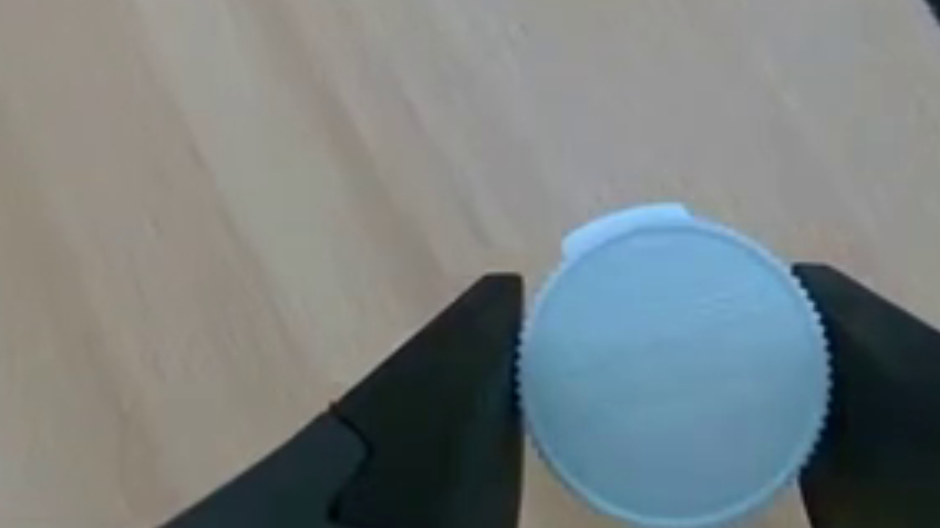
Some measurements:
Width across the white cap at column 672, row 340, please.
A: 1.0 inches B: 1.7 inches
-> A
distance camera the white cap at column 672, row 340
A: 7.9 inches B: 1.6 inches C: 3.6 inches
-> C
